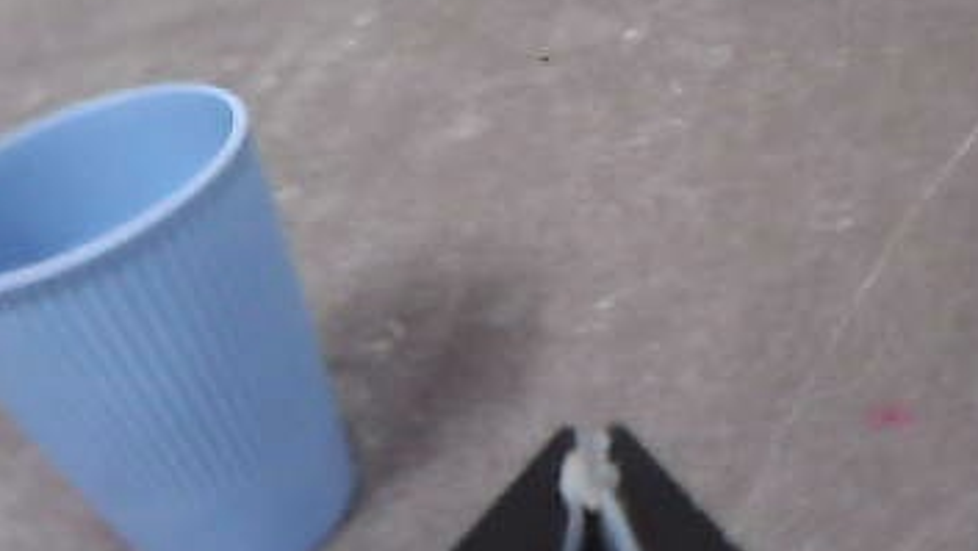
The cup at <142, 333> — how wide is it in reality in centimeters? Return JSON.
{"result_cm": 6.9}
How long is the cup at <142, 333> from one end to the other in centimeters? Return JSON.
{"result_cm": 12.3}
